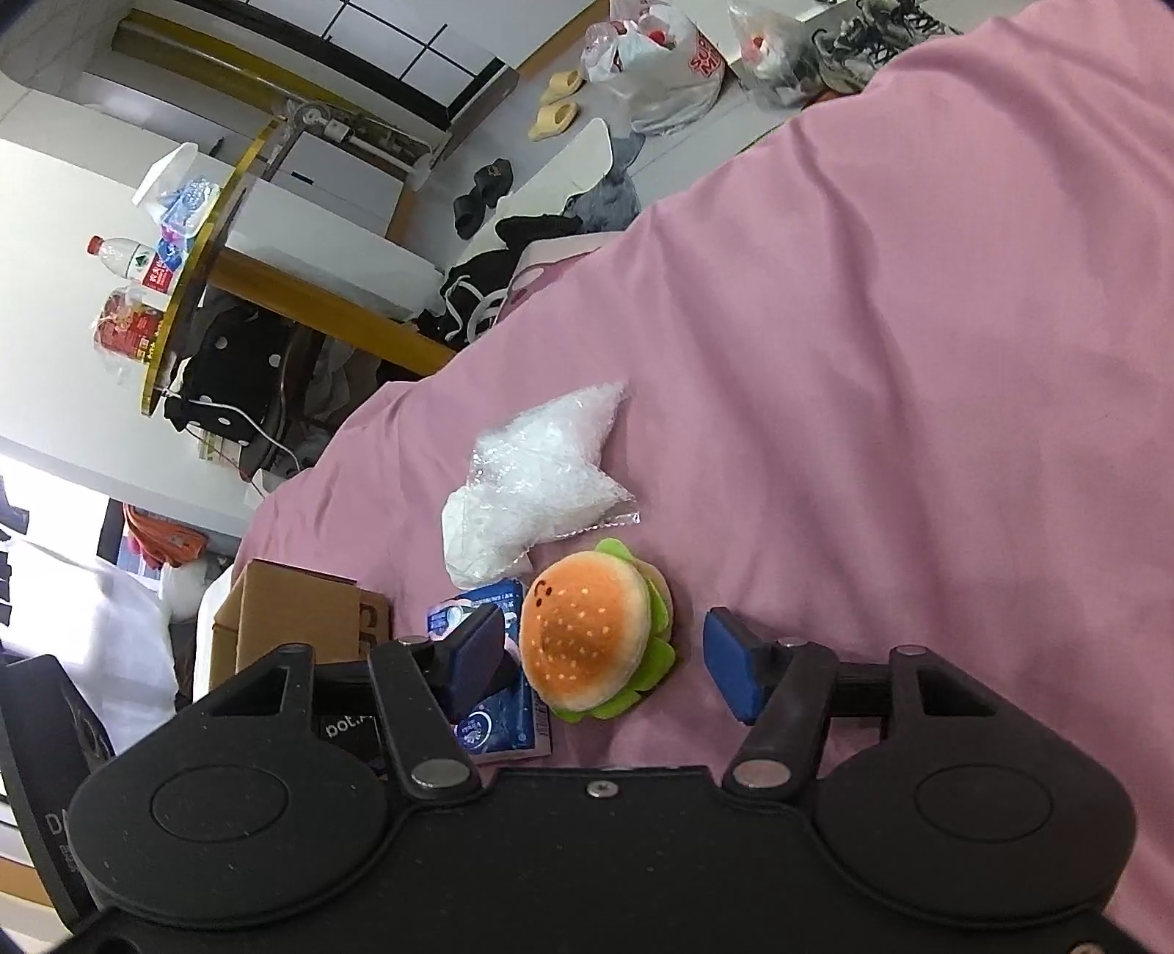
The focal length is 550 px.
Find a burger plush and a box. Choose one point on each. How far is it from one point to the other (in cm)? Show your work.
Burger plush: pixel (596, 614), depth ≈ 15.1 cm
Box: pixel (507, 726), depth ≈ 18.3 cm
Gap across the image ≈ 6.1 cm
Depth gap = 18.3 − 15.1 = 3.2 cm
Distance = √(gap across the image² + depth gap²) = √(6.1² + 3.2²) = 6.9 cm
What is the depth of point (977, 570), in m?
0.101
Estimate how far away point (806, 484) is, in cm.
13.7
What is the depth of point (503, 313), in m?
0.996
